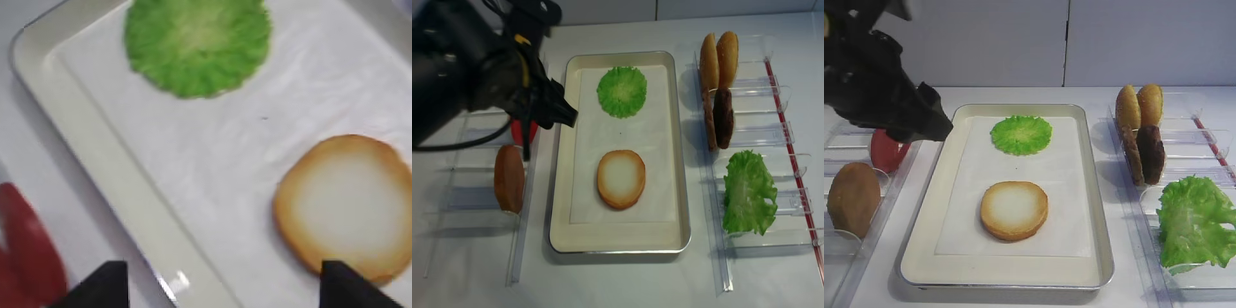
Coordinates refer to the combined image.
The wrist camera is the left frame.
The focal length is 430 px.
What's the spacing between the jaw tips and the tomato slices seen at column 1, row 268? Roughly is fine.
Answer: ~21 cm
